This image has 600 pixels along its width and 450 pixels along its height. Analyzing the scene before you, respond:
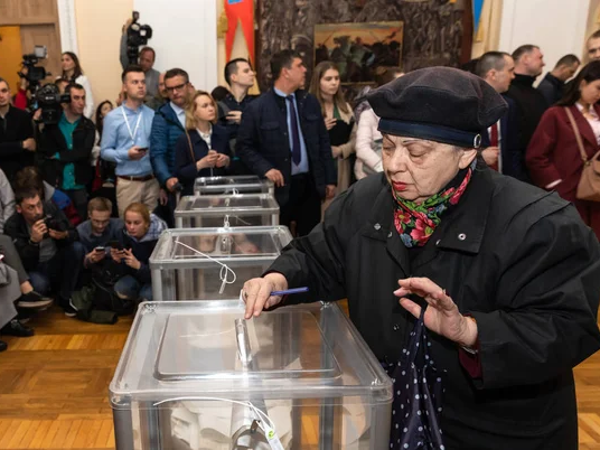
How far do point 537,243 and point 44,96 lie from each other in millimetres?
3722

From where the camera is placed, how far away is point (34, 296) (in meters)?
3.31

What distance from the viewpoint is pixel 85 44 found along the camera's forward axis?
19.8ft

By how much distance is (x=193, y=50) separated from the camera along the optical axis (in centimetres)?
601

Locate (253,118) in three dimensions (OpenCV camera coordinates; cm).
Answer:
(-28, -65, 334)

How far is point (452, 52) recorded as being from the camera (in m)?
6.23

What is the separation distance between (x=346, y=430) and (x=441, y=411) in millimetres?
305

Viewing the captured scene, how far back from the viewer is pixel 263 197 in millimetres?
2553

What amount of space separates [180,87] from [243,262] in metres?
2.35

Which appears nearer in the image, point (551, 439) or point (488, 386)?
point (488, 386)

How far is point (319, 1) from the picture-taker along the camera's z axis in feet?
19.8

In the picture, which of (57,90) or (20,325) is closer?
(20,325)

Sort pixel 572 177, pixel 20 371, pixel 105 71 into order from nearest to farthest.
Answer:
1. pixel 20 371
2. pixel 572 177
3. pixel 105 71

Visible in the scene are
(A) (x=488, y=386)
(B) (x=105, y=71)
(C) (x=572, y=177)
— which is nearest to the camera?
(A) (x=488, y=386)

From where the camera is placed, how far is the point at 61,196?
372 centimetres

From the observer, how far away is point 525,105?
12.2ft

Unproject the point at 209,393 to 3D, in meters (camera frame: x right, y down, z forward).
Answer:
(-0.13, 0.24, 0.80)

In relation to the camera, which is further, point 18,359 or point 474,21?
point 474,21

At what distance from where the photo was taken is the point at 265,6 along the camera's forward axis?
19.6ft

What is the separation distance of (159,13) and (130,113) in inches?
104

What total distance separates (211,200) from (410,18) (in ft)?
14.8

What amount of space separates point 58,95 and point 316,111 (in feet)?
6.11

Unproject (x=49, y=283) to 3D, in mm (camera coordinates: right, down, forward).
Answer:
(-1603, 376, 3508)
